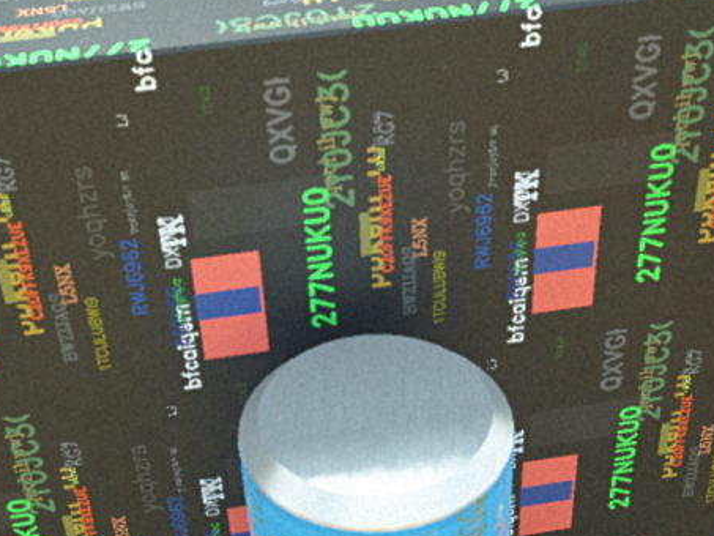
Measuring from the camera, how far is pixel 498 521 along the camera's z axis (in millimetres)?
232

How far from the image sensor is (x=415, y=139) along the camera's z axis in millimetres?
240

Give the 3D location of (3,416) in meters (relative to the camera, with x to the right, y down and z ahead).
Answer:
(-0.076, 0.032, 0.262)

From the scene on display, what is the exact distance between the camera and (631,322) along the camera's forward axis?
0.912 ft

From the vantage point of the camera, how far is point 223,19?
0.754 feet

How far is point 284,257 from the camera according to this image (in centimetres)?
25.1

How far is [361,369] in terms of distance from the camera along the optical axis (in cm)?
24.2

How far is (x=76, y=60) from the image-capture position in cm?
21.9

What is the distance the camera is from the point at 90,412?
26.6cm

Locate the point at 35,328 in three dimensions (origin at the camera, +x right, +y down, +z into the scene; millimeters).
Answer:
(-66, 12, 250)

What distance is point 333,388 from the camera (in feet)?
0.78

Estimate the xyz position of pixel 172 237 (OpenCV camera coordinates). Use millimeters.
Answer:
(-37, -6, 244)
